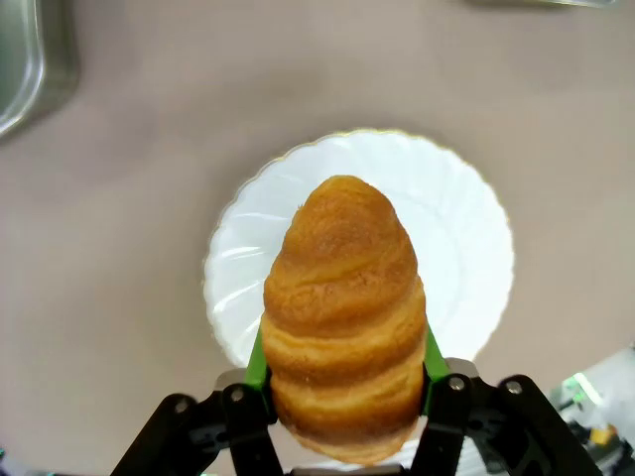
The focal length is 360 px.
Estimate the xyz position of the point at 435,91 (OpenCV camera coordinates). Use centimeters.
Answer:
(7.5, -9.7, 20.9)

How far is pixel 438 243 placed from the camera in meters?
0.24

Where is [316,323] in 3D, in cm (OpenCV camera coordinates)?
(0.0, 2.3, 10.1)

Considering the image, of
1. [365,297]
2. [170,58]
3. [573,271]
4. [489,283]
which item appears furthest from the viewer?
[573,271]

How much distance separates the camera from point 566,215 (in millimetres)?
250

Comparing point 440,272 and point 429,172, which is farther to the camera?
point 440,272

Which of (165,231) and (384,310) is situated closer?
(384,310)

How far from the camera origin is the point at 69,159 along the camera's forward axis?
0.672 ft

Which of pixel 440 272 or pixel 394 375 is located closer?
pixel 394 375

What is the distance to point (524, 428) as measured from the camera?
7.8 cm

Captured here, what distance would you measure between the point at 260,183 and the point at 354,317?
13.3 cm

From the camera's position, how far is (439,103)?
0.697 feet

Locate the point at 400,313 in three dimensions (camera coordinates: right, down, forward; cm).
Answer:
(2.4, 2.0, 10.1)

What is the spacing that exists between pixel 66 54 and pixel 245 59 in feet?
0.40

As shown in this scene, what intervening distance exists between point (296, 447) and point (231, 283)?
8.00 inches

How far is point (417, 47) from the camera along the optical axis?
19.8 cm

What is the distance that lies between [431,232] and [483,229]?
0.04 meters

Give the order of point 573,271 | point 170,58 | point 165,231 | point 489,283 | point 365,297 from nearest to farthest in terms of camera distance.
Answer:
1. point 365,297
2. point 170,58
3. point 165,231
4. point 489,283
5. point 573,271

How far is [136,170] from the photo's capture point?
21.3 cm

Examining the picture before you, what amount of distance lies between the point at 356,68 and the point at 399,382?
0.18m

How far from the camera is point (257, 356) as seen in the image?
0.12 m

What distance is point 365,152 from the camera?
0.680 feet

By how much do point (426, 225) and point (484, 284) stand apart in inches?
2.83
